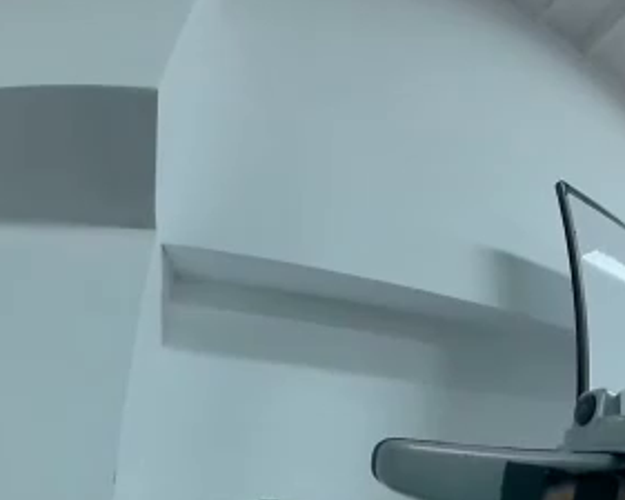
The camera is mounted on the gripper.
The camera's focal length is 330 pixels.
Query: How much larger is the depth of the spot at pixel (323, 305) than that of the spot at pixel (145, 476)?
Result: The spot at pixel (323, 305) is 24.5cm farther back.
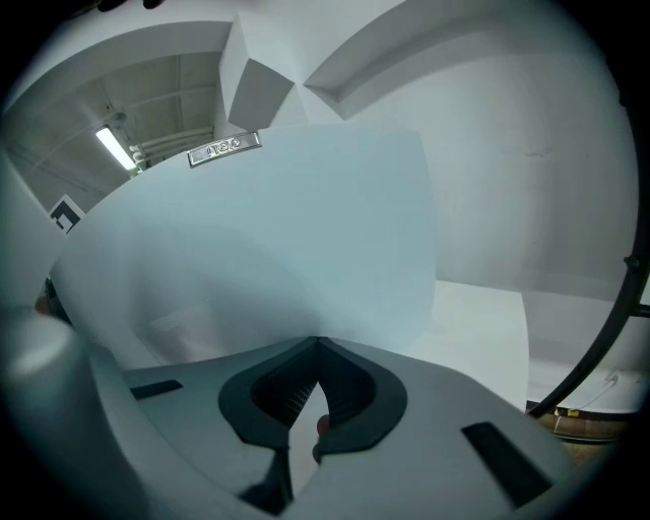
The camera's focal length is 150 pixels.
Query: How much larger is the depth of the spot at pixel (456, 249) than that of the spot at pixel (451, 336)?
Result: The spot at pixel (456, 249) is 21.7cm farther back.
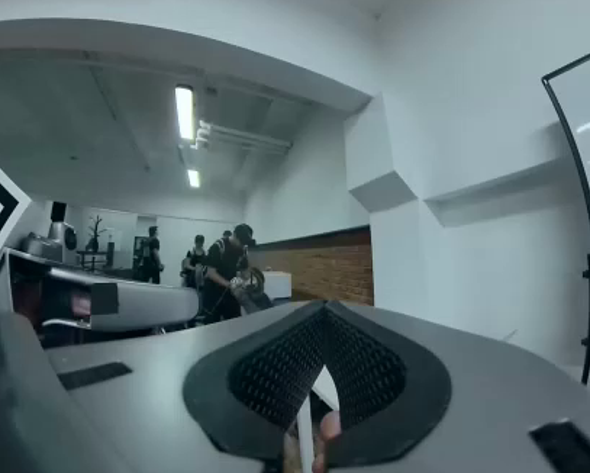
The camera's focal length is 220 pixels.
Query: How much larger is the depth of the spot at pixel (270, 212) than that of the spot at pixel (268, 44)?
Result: The spot at pixel (270, 212) is 290.4cm farther back.
